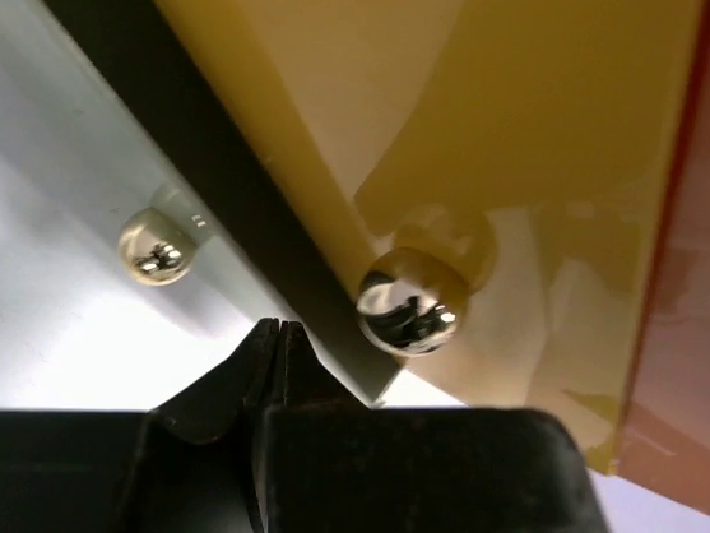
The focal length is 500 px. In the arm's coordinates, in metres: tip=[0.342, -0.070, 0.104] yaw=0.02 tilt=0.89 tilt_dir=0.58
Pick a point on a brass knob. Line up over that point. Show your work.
Brass knob: at (413, 299)
Where the gripper would land: (127, 247)
Gap right in the image ≈ -0.009 m, after correcting for the viewing angle (in raw pixels, the point is right of the landing spot)
Gap up in the image ≈ 0.033 m, after correcting for the viewing angle (in raw pixels, the point is below the landing spot)
Image right, in the arm's axes = (cos(yaw), sin(yaw)) = (cos(0.02), sin(0.02)) = (1.000, 0.020)
Image up, in the arm's axes = (-sin(yaw), cos(yaw)) = (-0.020, 1.000)
Move = gap right × image right + gap up × image up = -0.009 × (1.000, 0.020) + 0.033 × (-0.020, 1.000) = (-0.010, 0.033) m
Target = tip + move = (0.342, -0.070) + (-0.010, 0.033) = (0.332, -0.037) m
Length of the move = √((-0.010)² + 0.033²) = 0.034 m
Lined up before the move (within 0.02 m)? 0.034 ≥ 0.02, so no
